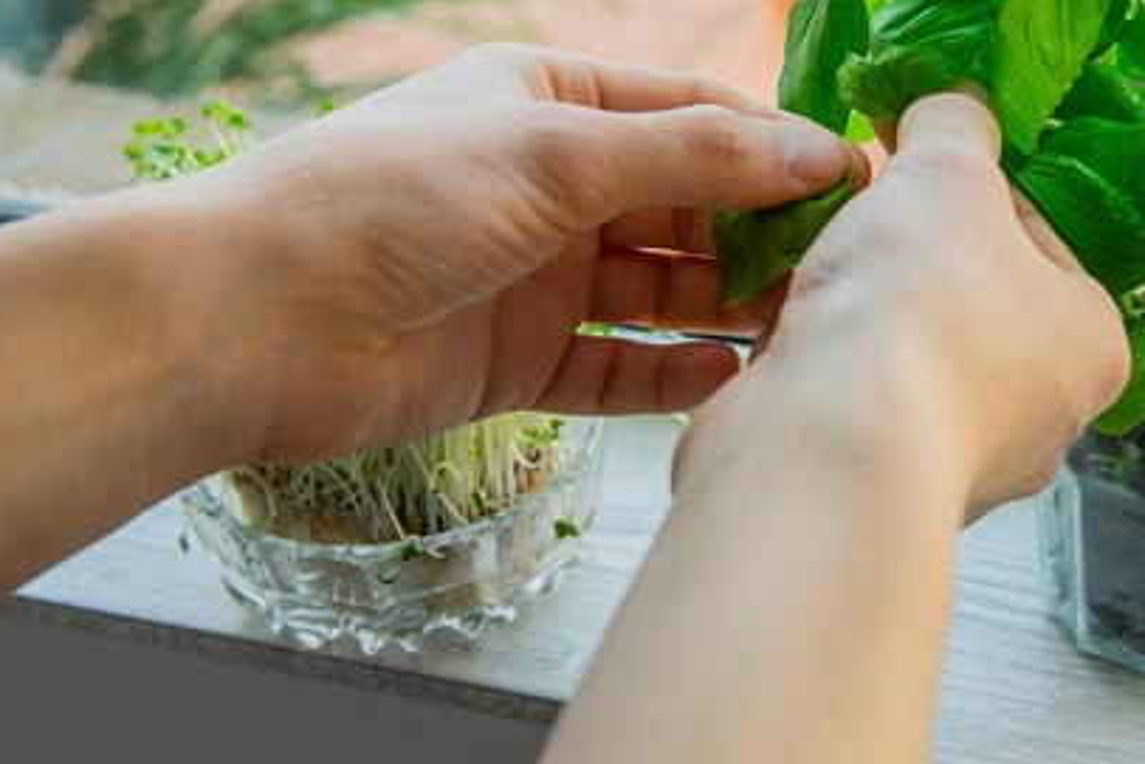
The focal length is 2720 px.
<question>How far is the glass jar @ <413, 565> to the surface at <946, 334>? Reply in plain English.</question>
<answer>The glass jar @ <413, 565> and the surface at <946, 334> sit about 12.0 inches from each other.</answer>
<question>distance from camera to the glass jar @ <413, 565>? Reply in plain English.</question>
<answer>Along the camera's viewing axis, the glass jar @ <413, 565> is 37.3 inches out.</answer>
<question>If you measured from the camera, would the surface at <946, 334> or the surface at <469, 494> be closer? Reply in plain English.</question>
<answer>Comparing the surface at <946, 334> and the surface at <469, 494>, the smaller distance from the camera belongs to the surface at <946, 334>.</answer>
